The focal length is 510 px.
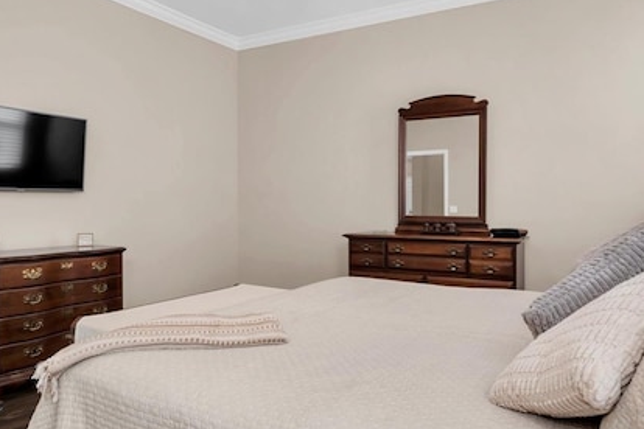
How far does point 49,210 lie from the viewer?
357 cm

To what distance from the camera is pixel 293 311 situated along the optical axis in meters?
2.15

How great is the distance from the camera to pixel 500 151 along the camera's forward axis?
4038 millimetres

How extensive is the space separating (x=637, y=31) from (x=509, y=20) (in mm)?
868

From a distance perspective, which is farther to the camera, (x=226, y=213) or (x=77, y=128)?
(x=226, y=213)

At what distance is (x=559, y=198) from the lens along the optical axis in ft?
12.6

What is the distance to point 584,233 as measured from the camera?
12.3 feet

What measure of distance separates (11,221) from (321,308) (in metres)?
2.39

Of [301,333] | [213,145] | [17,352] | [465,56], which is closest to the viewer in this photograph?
[301,333]

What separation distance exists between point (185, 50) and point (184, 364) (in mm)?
3884

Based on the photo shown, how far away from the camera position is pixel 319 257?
4845 mm

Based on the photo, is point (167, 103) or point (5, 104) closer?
point (5, 104)

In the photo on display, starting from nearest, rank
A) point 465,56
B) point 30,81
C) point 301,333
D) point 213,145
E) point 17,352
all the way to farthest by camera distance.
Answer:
point 301,333 < point 17,352 < point 30,81 < point 465,56 < point 213,145

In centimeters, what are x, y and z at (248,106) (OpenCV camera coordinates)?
(-77, -113, 524)

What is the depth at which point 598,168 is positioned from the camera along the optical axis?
371cm

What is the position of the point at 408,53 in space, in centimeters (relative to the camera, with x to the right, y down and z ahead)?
(75, -140, 439)

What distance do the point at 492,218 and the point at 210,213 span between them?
263 cm

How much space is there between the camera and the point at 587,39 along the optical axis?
147 inches

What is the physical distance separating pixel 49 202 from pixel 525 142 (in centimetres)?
357

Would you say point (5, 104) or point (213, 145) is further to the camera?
point (213, 145)

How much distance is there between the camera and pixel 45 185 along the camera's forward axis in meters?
3.48

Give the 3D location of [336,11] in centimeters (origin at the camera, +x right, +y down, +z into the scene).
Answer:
(13, -182, 449)

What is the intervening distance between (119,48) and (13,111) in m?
1.11
